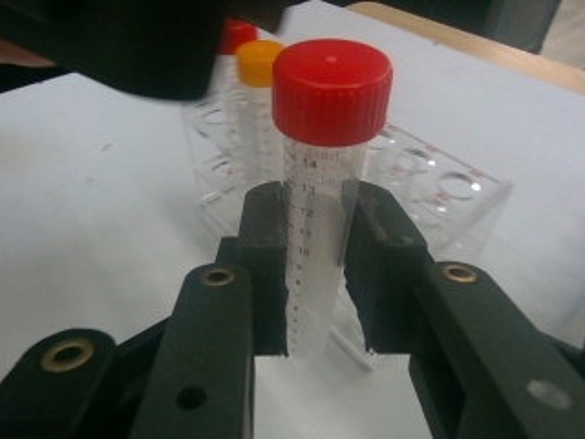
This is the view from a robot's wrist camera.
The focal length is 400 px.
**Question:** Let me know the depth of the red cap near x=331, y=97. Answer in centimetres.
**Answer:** 5.6 centimetres

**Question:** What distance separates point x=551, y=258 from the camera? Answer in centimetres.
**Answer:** 23.6 centimetres

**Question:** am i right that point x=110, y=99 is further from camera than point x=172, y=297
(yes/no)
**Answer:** Yes

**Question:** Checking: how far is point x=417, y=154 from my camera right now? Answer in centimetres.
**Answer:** 19.2 centimetres

